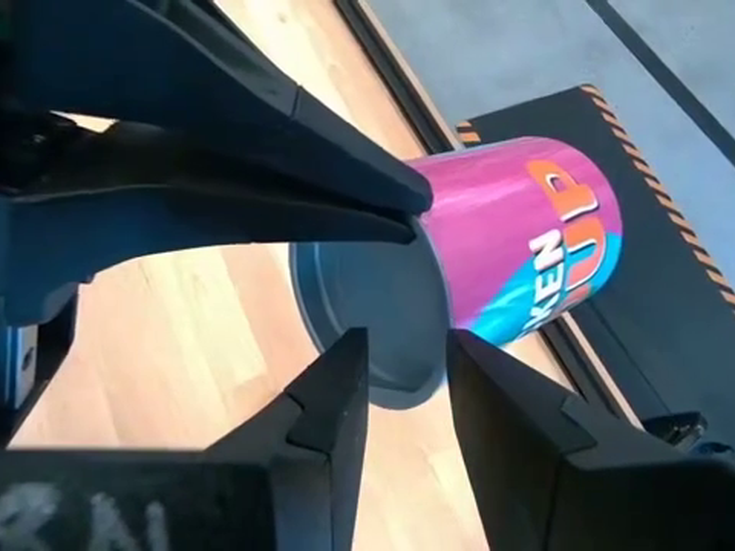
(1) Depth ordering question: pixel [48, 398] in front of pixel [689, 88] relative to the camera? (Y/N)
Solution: Y
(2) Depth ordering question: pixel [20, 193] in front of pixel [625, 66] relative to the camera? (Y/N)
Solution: Y
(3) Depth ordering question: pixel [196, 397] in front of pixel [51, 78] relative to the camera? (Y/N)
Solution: N
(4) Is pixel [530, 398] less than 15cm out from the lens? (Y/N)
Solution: Y
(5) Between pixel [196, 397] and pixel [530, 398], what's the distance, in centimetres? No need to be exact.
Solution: Approximately 41cm
